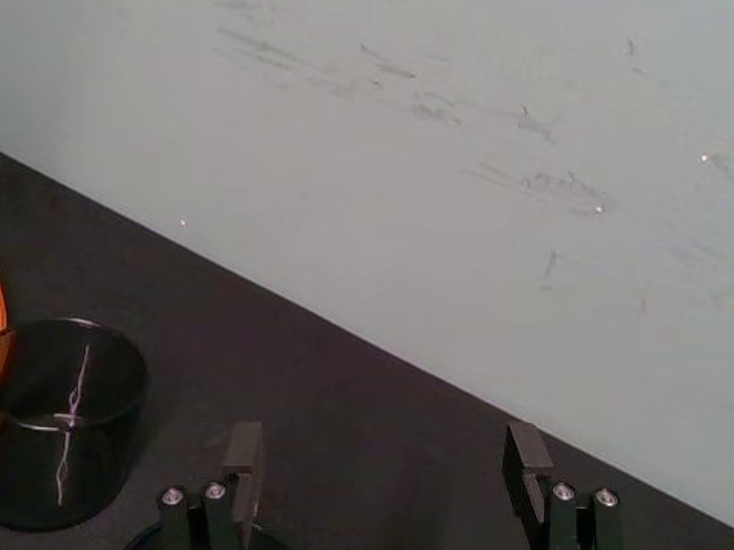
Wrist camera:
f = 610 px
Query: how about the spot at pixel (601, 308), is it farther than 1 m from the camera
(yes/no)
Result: no
